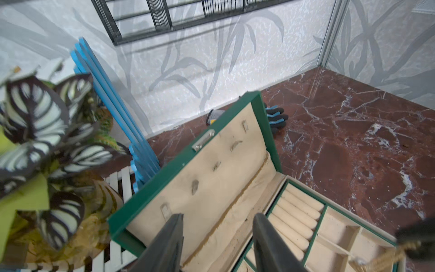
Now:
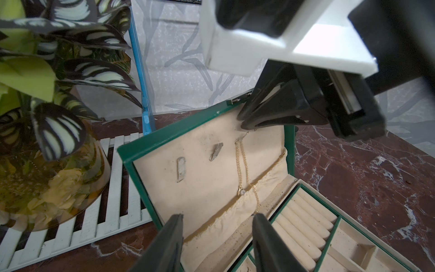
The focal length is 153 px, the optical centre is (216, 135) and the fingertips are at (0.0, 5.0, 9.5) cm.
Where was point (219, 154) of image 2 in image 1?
[198, 187]
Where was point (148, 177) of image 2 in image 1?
[139, 230]
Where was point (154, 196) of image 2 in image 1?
[147, 241]
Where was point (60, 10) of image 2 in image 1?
[38, 121]
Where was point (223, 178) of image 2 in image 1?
[209, 201]
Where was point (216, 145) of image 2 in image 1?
[193, 181]
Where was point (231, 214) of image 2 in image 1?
[224, 227]
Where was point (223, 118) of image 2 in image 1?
[194, 159]
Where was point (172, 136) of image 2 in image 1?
[151, 196]
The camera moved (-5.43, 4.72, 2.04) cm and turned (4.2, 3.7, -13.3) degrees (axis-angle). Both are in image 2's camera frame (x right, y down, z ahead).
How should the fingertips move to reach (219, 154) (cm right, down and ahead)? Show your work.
Same point in image 1: (198, 187)
Lens distortion: small
Without the rotation = (198, 187) rotated by (-4.2, -3.7, 13.3) degrees = (174, 193)
Shift in x = 174 - 219 = -45 px
Pixels from centre = 174 - 216 = -42 px
Depth = (focal length · move right - pixels from centre · move ahead) / shift = (153 · (-5.43) - (-42) · 2.04) / (-45) = (-830.79 - (-85.68)) / (-45) = -745.11 / (-45) = 16.6 cm
Right of the camera ≈ 0.3 cm
Down from the camera ≈ 1.9 cm
From the fingertips = (right, down, depth) - fingertips = (0.3, 1.9, 16.6) - (0.0, 5.0, 9.5) = (0.3, -3.1, 7.1) cm
Would the fingertips close on that exact spot? no
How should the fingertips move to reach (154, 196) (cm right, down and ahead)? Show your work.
Same point in image 1: (147, 241)
Lens distortion: small
Without the rotation = (147, 241) rotated by (-4.2, -3.7, 13.3) degrees = (104, 241)
Shift in x = 104 - 154 = -50 px
Pixels from centre = 104 - 216 = -112 px
Depth = (focal length · move right - pixels from centre · move ahead) / shift = (153 · (-5.43) - (-112) · 2.04) / (-50) = (-830.79 - (-228.48)) / (-50) = -602.31 / (-50) = 12.0 cm
Right of the camera ≈ -4.9 cm
Down from the camera ≈ 4.6 cm
From the fingertips = (right, down, depth) - fingertips = (-4.9, 4.6, 12.0) - (0.0, 5.0, 9.5) = (-4.9, -0.4, 2.5) cm
Would the fingertips close on that exact spot? no
